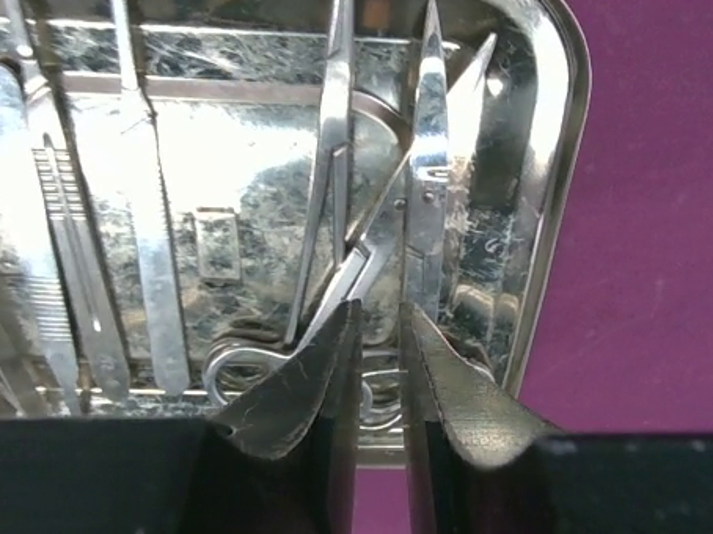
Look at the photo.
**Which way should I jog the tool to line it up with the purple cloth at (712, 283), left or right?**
Right

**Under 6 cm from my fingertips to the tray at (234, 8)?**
No

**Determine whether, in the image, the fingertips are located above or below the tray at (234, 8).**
Below

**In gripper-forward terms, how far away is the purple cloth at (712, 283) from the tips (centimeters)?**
3.2 cm

